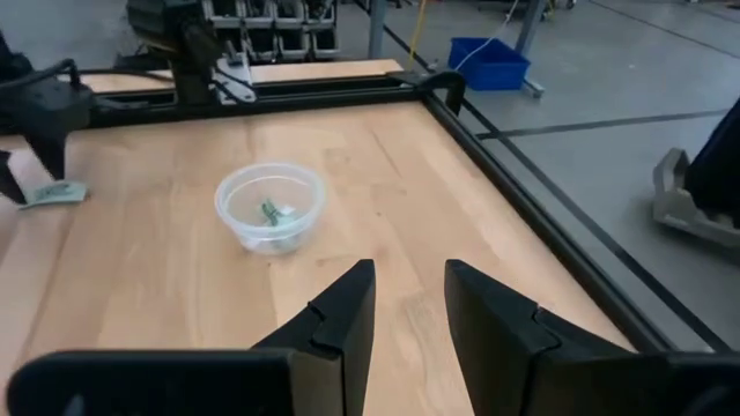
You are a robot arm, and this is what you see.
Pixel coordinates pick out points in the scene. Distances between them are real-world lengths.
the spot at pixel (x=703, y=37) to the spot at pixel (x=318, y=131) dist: 5.35 meters
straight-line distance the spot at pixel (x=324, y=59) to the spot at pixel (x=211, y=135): 1.84 meters
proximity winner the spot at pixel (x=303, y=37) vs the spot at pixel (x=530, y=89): the spot at pixel (x=303, y=37)
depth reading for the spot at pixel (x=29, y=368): 0.04 meters
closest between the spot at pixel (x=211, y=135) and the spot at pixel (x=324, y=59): the spot at pixel (x=211, y=135)
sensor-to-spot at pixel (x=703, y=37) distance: 4.02 meters
